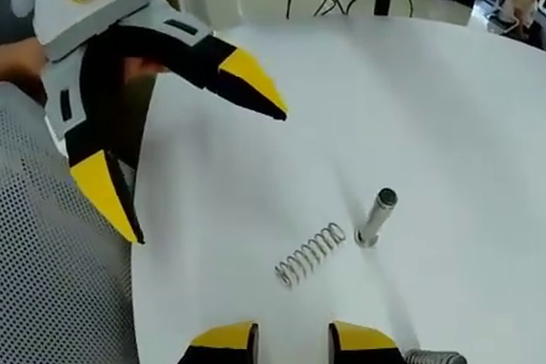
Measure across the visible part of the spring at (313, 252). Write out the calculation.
Physical size ≈ 5.7 cm
Edge pixels: (280, 279), (342, 230)
Size in the image = √((342 − 280)² + (279 − 230)²) = 79 px
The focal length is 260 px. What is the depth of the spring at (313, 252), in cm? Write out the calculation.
Distance = focal length × physical size ÷ size in the image = 260 × 5.7 ÷ 79 = 18.8 cm
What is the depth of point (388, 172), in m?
0.212
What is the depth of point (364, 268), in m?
0.176
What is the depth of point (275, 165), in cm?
22.1
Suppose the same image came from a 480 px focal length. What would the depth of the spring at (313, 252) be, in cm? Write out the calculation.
Distance = focal length × physical size ÷ size in the image = 480 × 5.7 ÷ 79 = 34.6 cm
